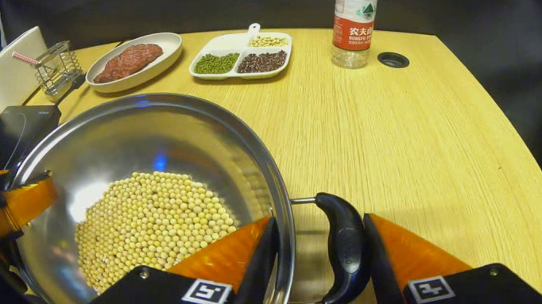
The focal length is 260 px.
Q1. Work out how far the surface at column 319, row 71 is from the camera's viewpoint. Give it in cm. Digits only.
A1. 35.4

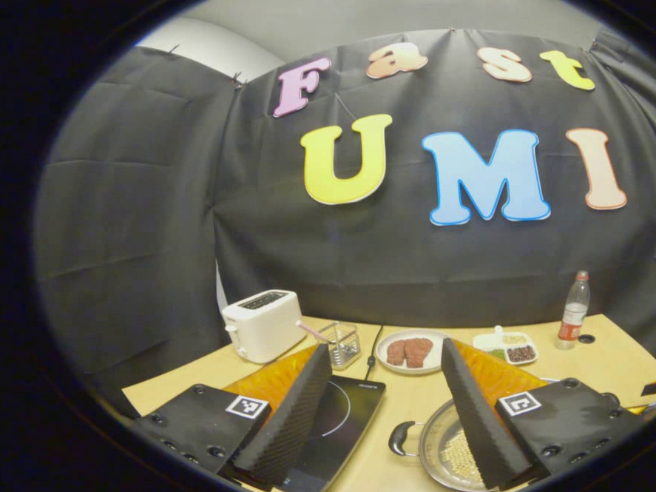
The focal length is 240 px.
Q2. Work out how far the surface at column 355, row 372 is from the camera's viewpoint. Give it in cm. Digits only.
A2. 50.8

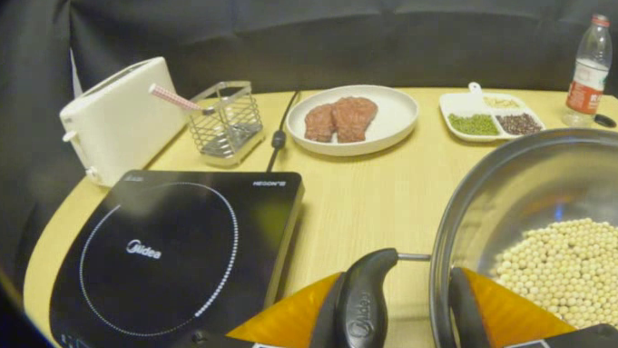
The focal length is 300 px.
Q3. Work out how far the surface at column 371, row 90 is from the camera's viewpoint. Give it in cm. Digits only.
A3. 51.6

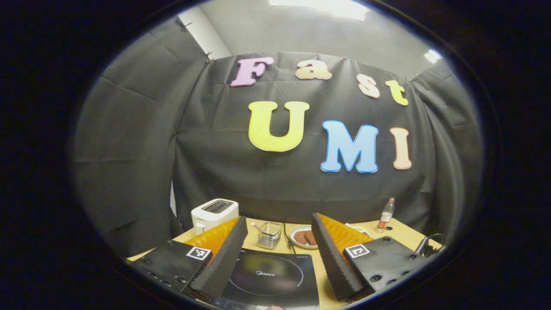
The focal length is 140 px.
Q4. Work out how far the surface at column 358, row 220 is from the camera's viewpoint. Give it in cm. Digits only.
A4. 66.8

